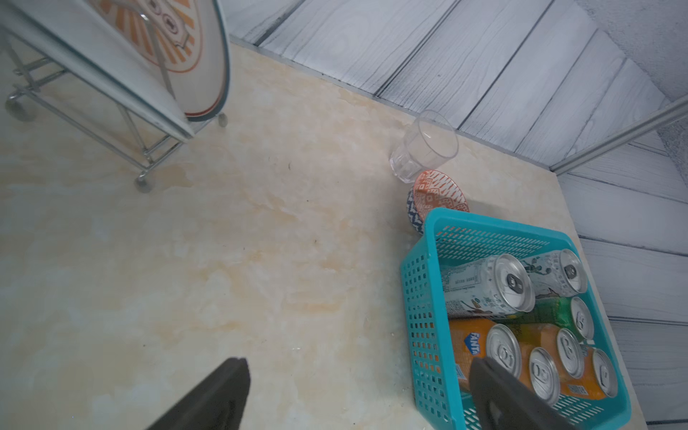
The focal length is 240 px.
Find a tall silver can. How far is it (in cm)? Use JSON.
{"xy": [488, 288], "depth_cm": 24.0}
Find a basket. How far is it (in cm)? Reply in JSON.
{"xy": [462, 236], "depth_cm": 34.1}
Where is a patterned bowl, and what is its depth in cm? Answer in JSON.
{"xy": [435, 191], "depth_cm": 41.4}
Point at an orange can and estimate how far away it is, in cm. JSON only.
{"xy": [596, 386], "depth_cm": 30.4}
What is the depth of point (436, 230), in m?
0.314
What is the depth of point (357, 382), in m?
0.285
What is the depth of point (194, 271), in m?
0.248
